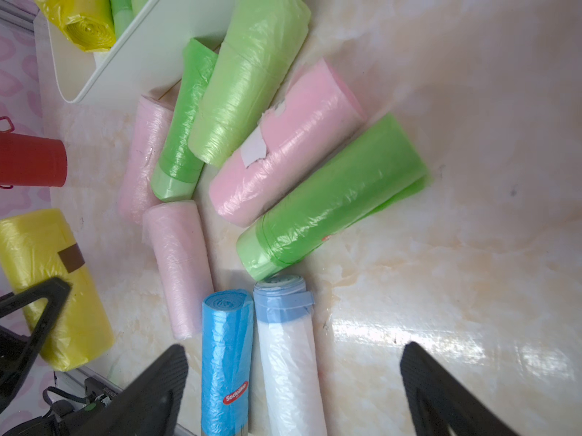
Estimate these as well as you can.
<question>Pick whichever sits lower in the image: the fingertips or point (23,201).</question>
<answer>the fingertips</answer>
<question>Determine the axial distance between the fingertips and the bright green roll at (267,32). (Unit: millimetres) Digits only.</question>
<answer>148</answer>
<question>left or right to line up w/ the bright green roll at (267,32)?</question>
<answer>left</answer>
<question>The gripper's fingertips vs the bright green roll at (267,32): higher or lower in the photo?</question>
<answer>lower</answer>
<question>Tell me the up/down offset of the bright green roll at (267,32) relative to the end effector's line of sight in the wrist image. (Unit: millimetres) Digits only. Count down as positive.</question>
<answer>-121</answer>
